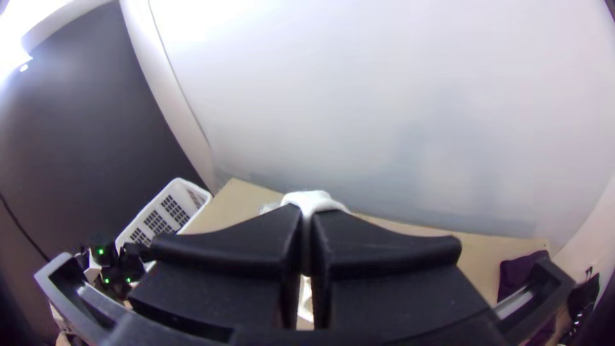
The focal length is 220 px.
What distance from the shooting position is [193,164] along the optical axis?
1621 millimetres

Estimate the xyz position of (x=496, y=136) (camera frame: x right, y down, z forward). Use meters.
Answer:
(0.450, -0.026, 0.382)

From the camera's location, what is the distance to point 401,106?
48.8 centimetres

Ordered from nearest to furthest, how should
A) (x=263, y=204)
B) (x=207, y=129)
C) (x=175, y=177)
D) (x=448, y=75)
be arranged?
(x=448, y=75), (x=263, y=204), (x=207, y=129), (x=175, y=177)

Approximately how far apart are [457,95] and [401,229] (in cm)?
37.2

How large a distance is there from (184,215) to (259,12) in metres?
1.093

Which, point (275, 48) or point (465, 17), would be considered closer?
point (465, 17)

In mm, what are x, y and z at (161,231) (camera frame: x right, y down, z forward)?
(-797, 462, 940)

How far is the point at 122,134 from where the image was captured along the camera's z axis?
3.794 feet

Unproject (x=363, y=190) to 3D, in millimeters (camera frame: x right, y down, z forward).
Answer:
(193, 152, 739)

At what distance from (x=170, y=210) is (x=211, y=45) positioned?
880mm

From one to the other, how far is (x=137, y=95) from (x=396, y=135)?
1657mm

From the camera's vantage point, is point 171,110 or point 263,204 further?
point 171,110

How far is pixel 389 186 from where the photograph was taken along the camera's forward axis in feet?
2.181

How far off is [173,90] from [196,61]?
406 millimetres

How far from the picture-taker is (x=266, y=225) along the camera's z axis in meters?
0.062

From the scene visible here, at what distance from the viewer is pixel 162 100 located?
1.262 meters

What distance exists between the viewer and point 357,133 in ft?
1.995

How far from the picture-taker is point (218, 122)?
38.72 inches

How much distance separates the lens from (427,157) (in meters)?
0.531

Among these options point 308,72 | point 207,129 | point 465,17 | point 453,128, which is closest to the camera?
point 465,17

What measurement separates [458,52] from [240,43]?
605 mm

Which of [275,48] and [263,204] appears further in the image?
[263,204]
